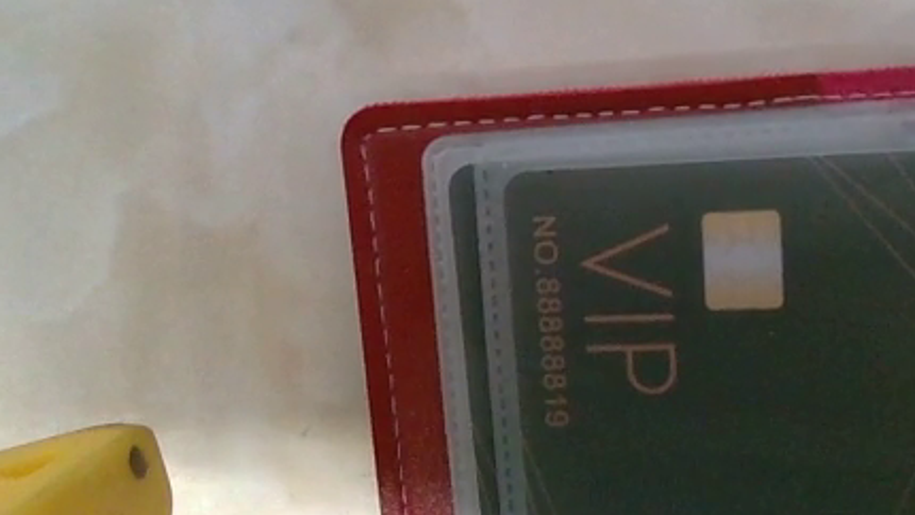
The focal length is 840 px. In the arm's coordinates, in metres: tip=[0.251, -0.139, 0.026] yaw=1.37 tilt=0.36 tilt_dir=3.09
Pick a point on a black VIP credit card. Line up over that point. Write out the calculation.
Black VIP credit card: pixel (754, 416)
Going straight down, the gripper lands at: (582, 455)
Gap right in the image ≈ 0.019 m
Gap up in the image ≈ 0.006 m
Image right, in the arm's axes = (cos(yaw), sin(yaw)) = (cos(1.37), sin(1.37)) = (0.199, 0.980)
Image up, in the arm's axes = (-sin(yaw), cos(yaw)) = (-0.980, 0.199)
Move = gap right × image right + gap up × image up = 0.019 × (0.199, 0.980) + 0.006 × (-0.980, 0.199) = (-0.002, 0.020) m
Target = tip + move = (0.251, -0.139) + (-0.002, 0.020) = (0.249, -0.119) m
Length of the move = √((-0.002)² + 0.020²) = 0.02010 m
Lined up already (within 0.02 m)? 0.02010 ≥ 0.02, so no
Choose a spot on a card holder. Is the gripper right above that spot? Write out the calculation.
Card holder: pixel (711, 343)
Going straight down, the gripper lands at: (582, 455)
Gap right in the image ≈ 0.014 m
Gap up in the image ≈ 0.014 m
Image right, in the arm's axes = (cos(yaw), sin(yaw)) = (cos(1.37), sin(1.37)) = (0.199, 0.980)
Image up, in the arm's axes = (-sin(yaw), cos(yaw)) = (-0.980, 0.199)
Move = gap right × image right + gap up × image up = 0.014 × (0.199, 0.980) + 0.014 × (-0.980, 0.199) = (-0.011, 0.017) m
Target = tip + move = (0.251, -0.139) + (-0.011, 0.017) = (0.240, -0.122) m
Length of the move = √((-0.011)² + 0.017²) = 0.02025 m
Lined up (within 0.02 m)? 0.02025 ≥ 0.02, so no
